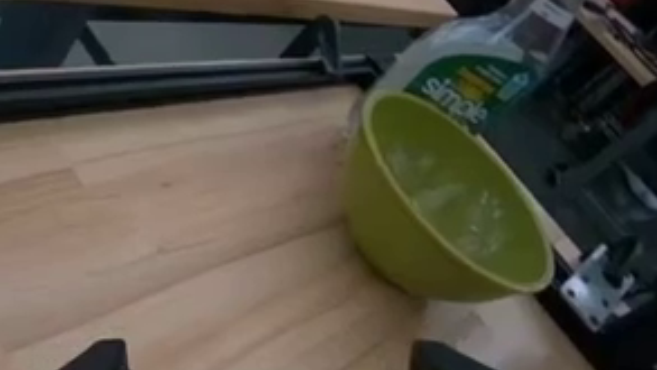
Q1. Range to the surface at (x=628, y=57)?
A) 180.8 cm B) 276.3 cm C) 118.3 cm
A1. B

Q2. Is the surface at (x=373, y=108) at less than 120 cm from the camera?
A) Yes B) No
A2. A

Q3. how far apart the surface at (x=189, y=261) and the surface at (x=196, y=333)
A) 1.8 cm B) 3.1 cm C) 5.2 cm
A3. C

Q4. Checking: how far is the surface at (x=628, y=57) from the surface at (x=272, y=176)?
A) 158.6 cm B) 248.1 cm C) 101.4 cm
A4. B

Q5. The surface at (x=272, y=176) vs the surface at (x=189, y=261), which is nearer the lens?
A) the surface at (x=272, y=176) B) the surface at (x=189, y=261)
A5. B

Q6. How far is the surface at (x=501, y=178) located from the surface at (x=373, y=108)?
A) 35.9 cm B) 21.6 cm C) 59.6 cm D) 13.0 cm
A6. D

